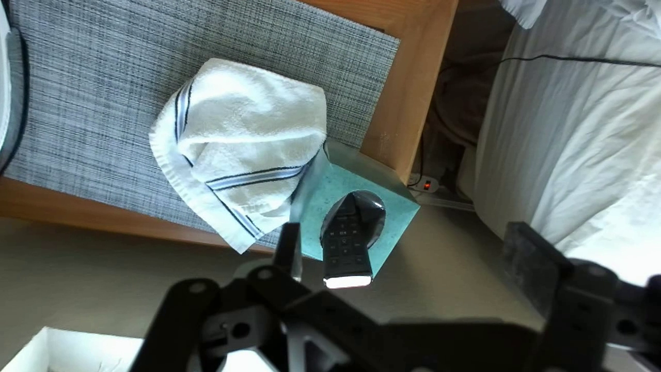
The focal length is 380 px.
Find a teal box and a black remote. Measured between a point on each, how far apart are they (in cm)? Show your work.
Teal box: at (395, 217), depth ≈ 41.7 cm
Black remote: at (346, 245), depth ≈ 40.9 cm
Difference across the image ≈ 6.1 cm
Depth difference = 41.7 - 40.9 = 0.8 cm
Straight-line distance = √(difference across the image² + depth difference²) = √(6.1² + 0.8²) = 6.2 cm
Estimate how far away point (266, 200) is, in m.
0.490
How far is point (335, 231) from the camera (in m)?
0.420
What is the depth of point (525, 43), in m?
0.718
